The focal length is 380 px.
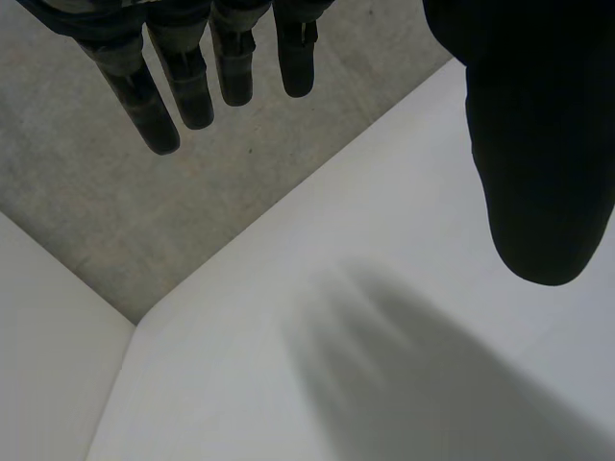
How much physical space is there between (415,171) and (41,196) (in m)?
0.567

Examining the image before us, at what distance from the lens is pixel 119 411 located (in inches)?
16.76

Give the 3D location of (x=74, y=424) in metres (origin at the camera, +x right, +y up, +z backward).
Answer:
(-0.256, -0.208, -0.409)

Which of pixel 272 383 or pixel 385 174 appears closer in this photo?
pixel 272 383

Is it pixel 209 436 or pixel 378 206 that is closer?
pixel 209 436

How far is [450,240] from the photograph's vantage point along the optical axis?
11.22 inches

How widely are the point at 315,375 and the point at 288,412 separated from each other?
30 mm

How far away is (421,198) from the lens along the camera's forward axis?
0.362 metres

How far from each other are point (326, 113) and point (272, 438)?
0.551 meters

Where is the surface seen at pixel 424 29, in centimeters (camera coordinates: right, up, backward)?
(20.7, 36.6, -66.9)

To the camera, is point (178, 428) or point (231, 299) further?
point (231, 299)

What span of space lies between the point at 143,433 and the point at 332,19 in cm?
64.4

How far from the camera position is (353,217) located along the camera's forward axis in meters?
0.427

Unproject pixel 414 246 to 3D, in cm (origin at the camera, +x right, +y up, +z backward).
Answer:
(8.7, -1.0, -30.9)

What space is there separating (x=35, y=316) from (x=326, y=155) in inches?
19.69

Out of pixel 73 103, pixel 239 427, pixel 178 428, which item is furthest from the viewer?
pixel 73 103

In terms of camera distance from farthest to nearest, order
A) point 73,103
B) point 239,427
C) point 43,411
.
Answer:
point 73,103 → point 43,411 → point 239,427

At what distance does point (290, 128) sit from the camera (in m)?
0.658

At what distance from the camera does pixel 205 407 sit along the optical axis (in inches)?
12.47

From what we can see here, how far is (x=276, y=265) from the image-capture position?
0.462 m

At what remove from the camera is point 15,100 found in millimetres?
550

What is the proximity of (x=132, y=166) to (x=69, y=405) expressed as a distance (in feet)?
1.179

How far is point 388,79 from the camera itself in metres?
0.677
